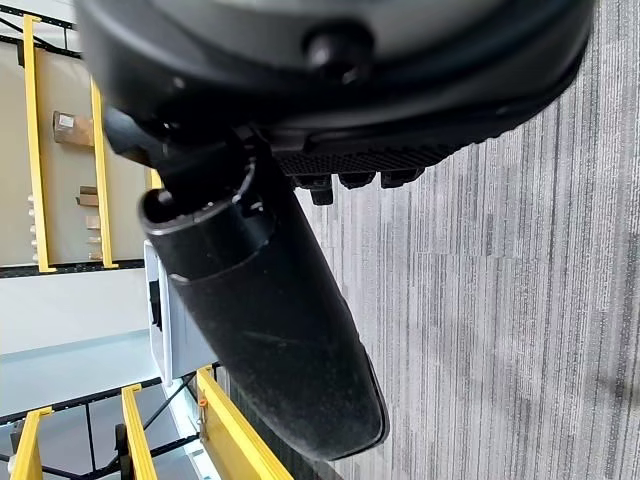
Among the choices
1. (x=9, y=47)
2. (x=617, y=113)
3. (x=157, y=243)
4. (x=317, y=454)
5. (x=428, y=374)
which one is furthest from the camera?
(x=9, y=47)

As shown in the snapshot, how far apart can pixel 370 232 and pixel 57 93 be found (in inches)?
84.52

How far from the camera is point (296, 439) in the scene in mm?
84

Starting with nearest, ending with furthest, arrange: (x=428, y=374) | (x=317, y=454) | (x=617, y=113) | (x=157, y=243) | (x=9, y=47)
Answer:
(x=157, y=243), (x=317, y=454), (x=617, y=113), (x=428, y=374), (x=9, y=47)

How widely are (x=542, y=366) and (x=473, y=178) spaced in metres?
0.374

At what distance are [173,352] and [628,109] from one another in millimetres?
1273

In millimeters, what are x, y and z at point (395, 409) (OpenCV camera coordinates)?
(211, 437, 811)

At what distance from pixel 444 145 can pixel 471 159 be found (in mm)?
651

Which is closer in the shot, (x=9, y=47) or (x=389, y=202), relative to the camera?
(x=389, y=202)

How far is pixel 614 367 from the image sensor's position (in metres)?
0.455

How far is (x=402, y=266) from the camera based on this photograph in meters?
0.780

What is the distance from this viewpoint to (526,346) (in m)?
0.555

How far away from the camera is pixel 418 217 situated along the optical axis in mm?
735

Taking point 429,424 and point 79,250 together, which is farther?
point 79,250

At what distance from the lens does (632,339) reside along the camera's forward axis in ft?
1.437

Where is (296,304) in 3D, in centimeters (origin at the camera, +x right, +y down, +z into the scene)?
(-0.5, 1.3, 6.7)

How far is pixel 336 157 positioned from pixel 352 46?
27mm

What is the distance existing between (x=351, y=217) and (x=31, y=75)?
6.811 ft

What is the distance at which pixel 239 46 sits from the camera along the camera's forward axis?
1.69 inches

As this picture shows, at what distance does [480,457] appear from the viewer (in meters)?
0.628

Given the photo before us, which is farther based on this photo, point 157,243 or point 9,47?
point 9,47

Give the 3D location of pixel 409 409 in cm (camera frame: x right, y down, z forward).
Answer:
(23.8, 41.7, 77.3)

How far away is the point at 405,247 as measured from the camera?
0.769 meters
